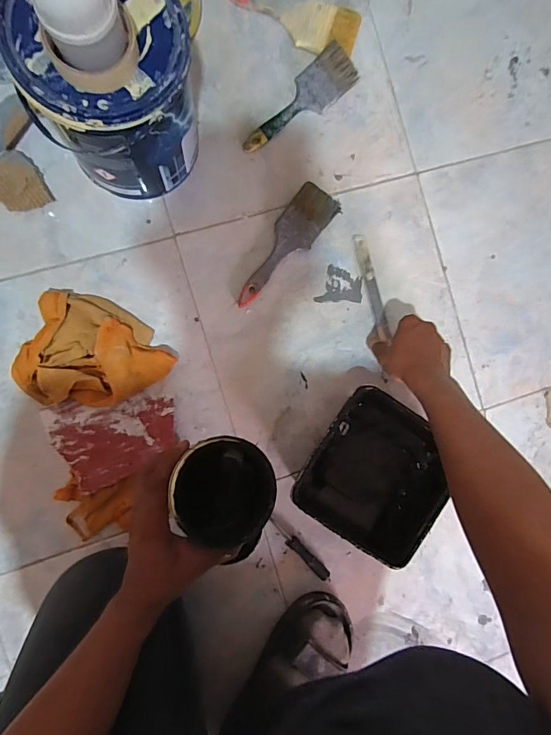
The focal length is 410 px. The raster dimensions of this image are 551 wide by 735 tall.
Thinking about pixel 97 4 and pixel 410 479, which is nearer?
pixel 97 4

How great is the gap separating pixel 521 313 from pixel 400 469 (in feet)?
1.077

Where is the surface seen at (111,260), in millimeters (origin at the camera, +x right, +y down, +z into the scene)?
(-239, -157, 600)

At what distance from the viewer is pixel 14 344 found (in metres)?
0.579

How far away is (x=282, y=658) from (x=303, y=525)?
17.9 cm

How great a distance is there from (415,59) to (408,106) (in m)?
0.078

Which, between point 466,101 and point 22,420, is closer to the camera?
point 22,420

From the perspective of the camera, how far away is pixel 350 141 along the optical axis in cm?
64.1

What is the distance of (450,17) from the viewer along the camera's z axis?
2.180 ft

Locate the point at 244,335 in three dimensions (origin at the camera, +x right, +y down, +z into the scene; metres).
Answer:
(-0.048, -0.048, 0.624)

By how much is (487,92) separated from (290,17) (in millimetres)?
337

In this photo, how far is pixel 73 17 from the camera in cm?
33.8

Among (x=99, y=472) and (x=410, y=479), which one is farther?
(x=410, y=479)

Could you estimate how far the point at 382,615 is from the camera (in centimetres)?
65.6

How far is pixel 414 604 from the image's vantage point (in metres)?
0.667

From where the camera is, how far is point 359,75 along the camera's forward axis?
2.095ft

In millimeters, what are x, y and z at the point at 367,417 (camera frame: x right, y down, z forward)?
(145, 79, 643)

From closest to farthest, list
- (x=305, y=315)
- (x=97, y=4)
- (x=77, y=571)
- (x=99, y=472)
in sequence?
(x=97, y=4)
(x=77, y=571)
(x=99, y=472)
(x=305, y=315)

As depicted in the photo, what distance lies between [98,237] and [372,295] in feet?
1.378

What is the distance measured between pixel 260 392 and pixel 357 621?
0.396 m

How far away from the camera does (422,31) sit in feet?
2.158

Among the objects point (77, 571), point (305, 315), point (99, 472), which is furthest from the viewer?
point (305, 315)

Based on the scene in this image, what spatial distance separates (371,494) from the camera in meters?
0.651
